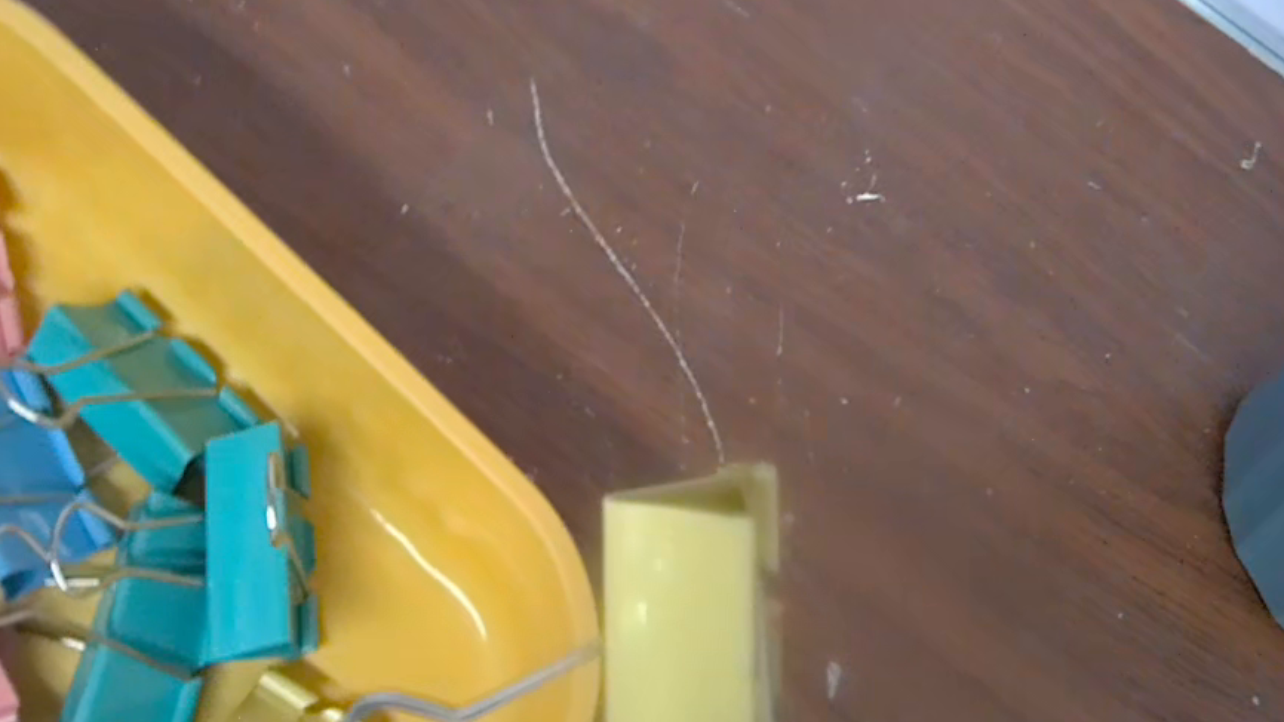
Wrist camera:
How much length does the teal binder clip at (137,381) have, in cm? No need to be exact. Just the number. 6
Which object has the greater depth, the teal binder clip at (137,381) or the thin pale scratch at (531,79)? thin pale scratch
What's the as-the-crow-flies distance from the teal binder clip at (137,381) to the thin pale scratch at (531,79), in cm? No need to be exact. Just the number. 17
